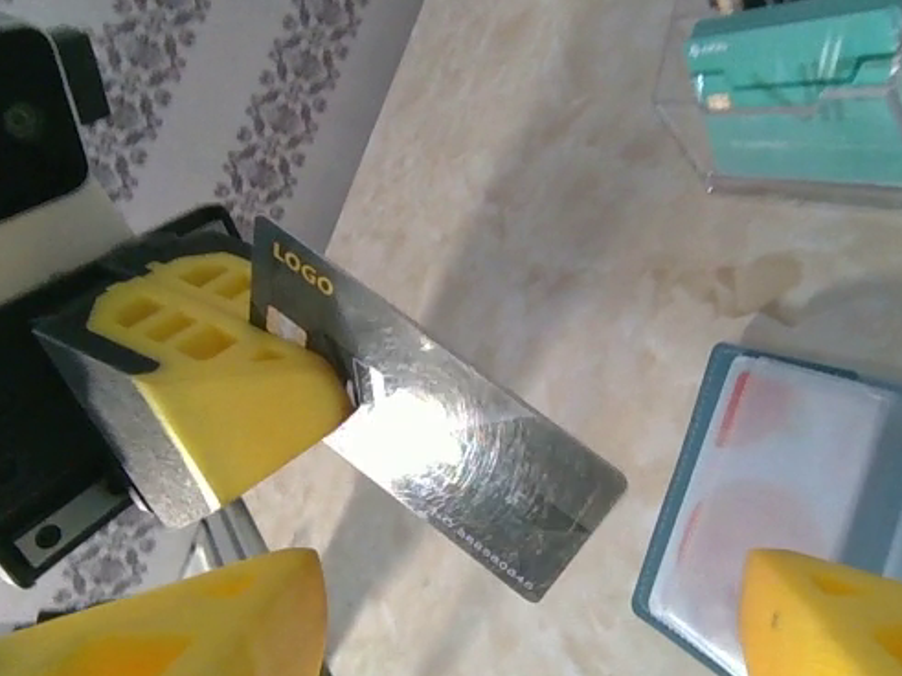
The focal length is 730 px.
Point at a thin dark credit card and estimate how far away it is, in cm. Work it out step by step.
Pixel: (478, 461)
Edge pixels: (253, 295), (583, 543)
Apparent size = sqrt((583 - 253)^2 + (543 - 295)^2) = 413 px
Real size: about 8.4 cm
Distance from the camera = focal length * real size / apparent size = 730 * 8.4 / 413 = 14.8 cm
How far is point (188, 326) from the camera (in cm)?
16.3
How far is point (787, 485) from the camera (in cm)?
22.1
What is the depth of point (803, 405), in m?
0.23
